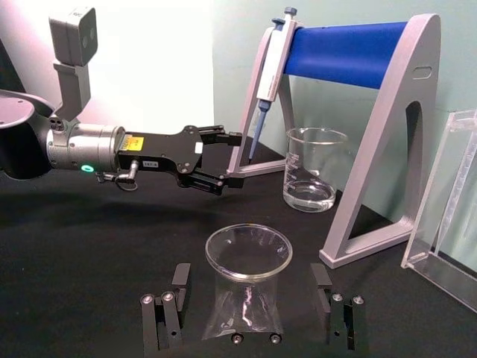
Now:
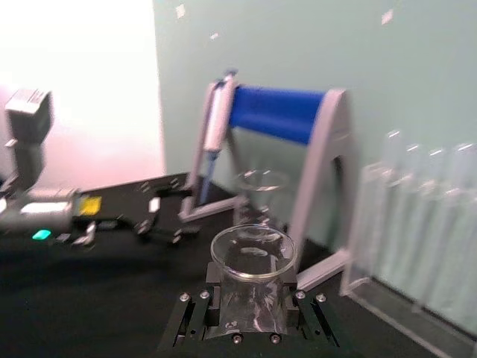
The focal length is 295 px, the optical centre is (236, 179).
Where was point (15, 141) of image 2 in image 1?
[59, 62]
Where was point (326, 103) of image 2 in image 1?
[408, 31]
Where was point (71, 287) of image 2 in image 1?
[115, 227]
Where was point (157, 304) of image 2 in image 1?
[197, 252]
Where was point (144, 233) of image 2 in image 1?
[187, 173]
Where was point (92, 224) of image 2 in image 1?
[135, 162]
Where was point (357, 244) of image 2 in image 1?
[427, 209]
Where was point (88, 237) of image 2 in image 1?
[130, 173]
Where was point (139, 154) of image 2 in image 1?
[189, 114]
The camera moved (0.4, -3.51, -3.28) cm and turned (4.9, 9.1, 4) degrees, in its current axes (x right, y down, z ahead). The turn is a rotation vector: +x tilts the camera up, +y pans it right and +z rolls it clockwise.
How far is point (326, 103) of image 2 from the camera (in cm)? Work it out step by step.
Match in image 1: (408, 31)
Lens distortion: small
Corrected for the turn = (408, 31) rotated by (-4.9, -9.1, -4) degrees = (337, 62)
Shift in y = 62 - 103 = -41 px
Pixels from centre = 62 - 179 = -117 px
Depth = (focal length * move down - pixels from centre * move ahead) / shift = (295 * (-3.51) - (-117) * (-3.28)) / (-41) = (-1035.45 - 383.76) / (-41) = -1419.21 / (-41) = 34.6 cm
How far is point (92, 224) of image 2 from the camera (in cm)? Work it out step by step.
Match in image 1: (135, 162)
Lens distortion: small
Corrected for the turn = (135, 162) rotated by (-4.9, -9.1, -4) degrees = (79, 196)
Shift in y = 196 - 224 = -28 px
Pixels from centre = 196 - 179 = 17 px
Depth = (focal length * move down - pixels from centre * move ahead) / shift = (295 * (-3.51) - 17 * (-3.28)) / (-28) = (-1035.45 - (-55.76)) / (-28) = -979.69 / (-28) = 35.0 cm
